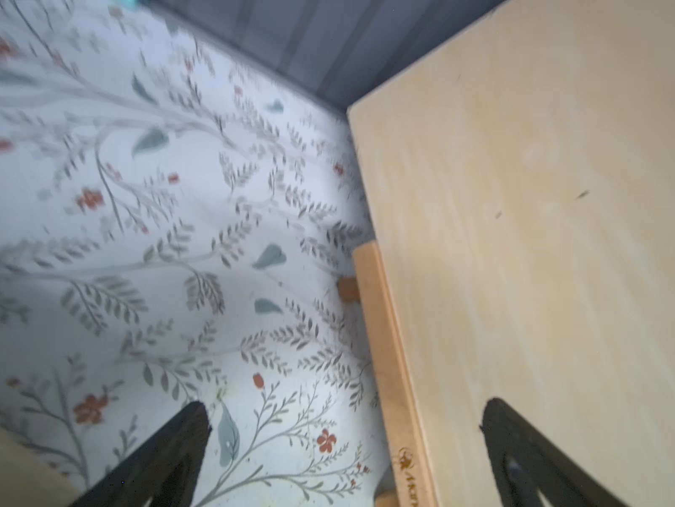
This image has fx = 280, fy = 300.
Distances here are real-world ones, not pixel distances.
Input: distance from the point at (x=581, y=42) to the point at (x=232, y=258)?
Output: 0.271 m
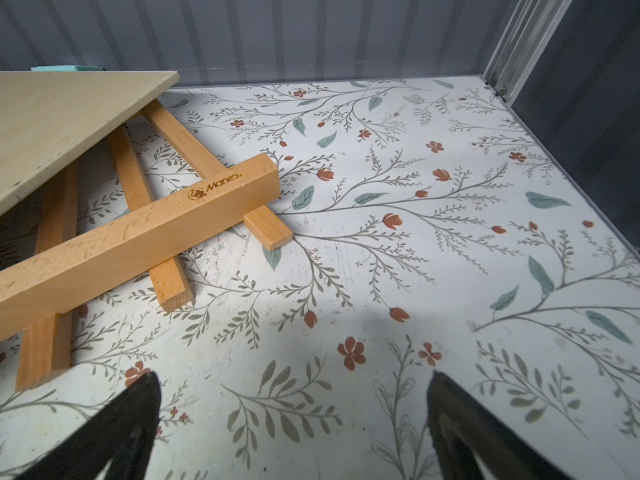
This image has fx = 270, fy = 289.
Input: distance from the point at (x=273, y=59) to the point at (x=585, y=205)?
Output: 0.364 m
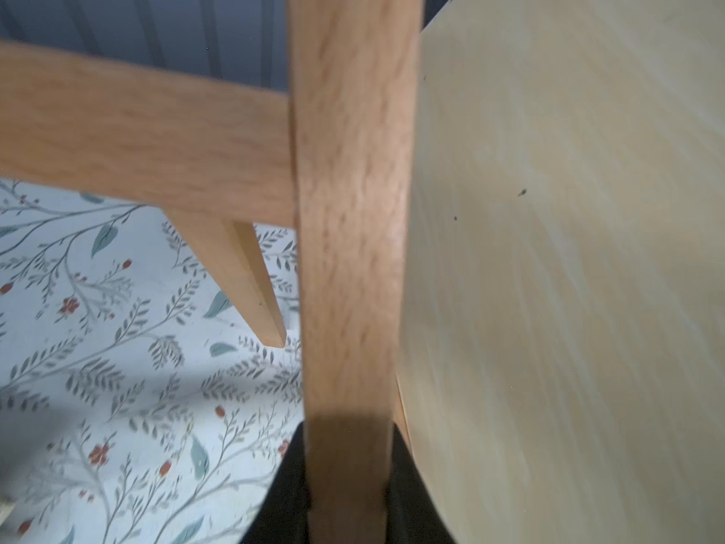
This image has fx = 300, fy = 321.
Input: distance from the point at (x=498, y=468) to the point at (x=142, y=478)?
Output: 0.255 m
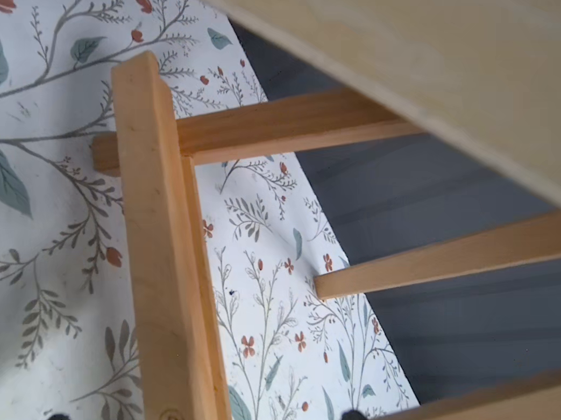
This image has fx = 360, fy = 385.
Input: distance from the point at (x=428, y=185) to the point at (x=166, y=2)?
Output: 0.290 m
